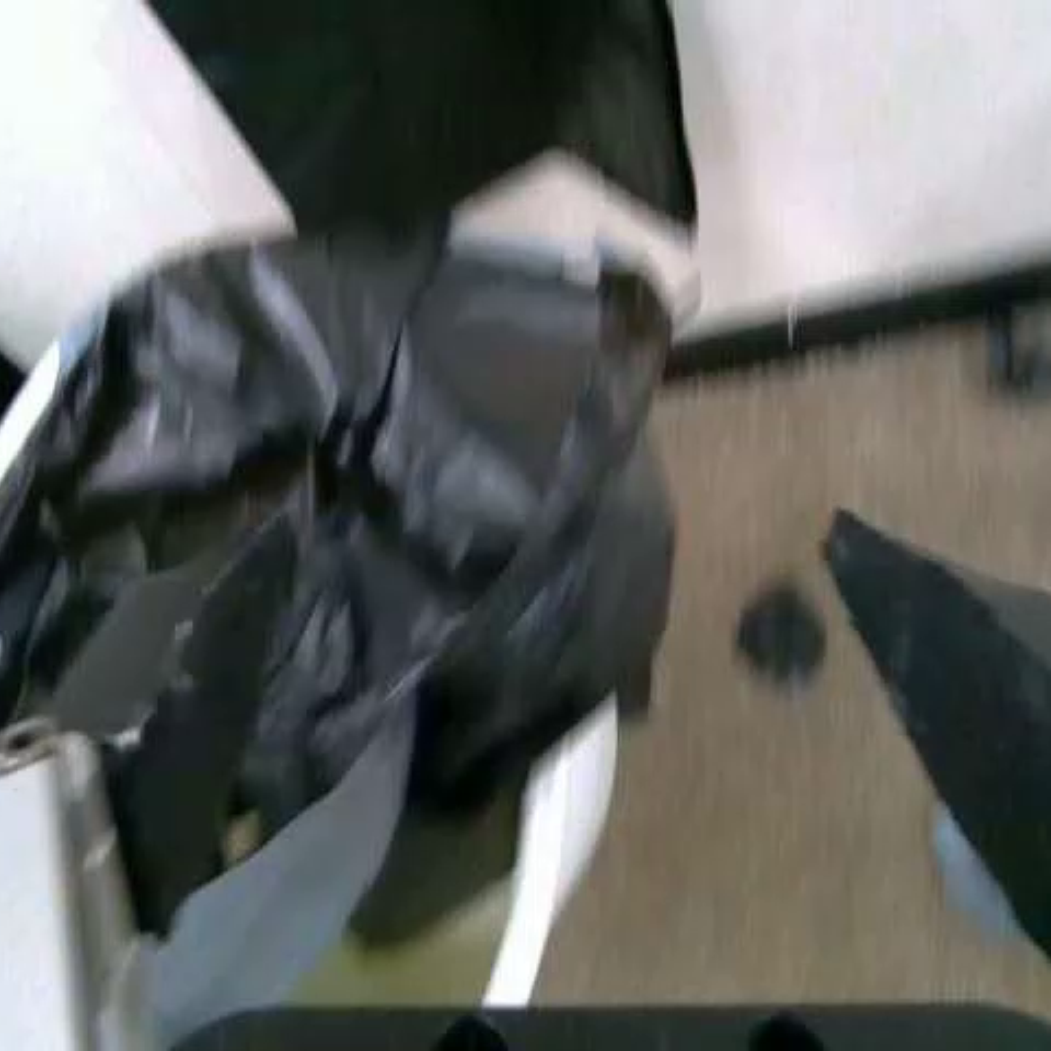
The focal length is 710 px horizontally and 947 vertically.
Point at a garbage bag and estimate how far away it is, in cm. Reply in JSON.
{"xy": [382, 110], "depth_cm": 46.4}
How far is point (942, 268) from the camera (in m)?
0.528
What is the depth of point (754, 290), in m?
0.575
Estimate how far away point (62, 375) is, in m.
0.252
